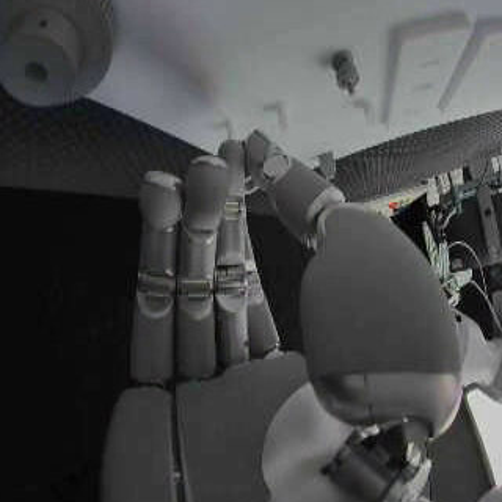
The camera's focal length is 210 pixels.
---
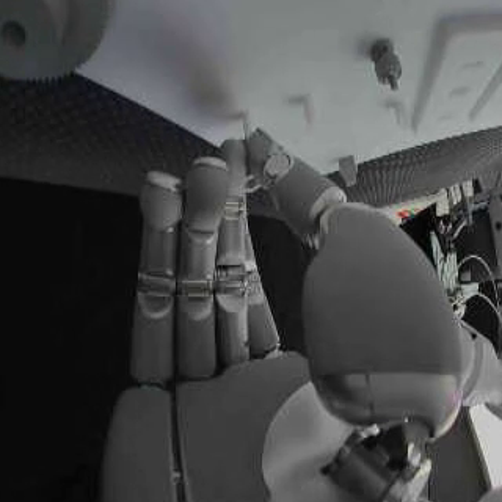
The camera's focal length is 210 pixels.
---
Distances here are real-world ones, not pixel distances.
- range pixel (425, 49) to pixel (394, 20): 32 mm.
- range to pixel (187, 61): 83 mm.
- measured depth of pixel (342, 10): 59 mm.
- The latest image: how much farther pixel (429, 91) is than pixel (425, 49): 24 mm.
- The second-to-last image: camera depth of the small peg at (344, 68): 94 mm.
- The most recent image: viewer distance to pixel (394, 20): 58 mm.
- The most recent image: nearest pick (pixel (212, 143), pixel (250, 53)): Pixel (250, 53).
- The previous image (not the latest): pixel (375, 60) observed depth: 96 mm.
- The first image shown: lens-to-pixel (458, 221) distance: 765 mm.
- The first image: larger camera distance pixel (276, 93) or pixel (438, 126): Pixel (438, 126).
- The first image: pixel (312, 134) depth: 183 mm.
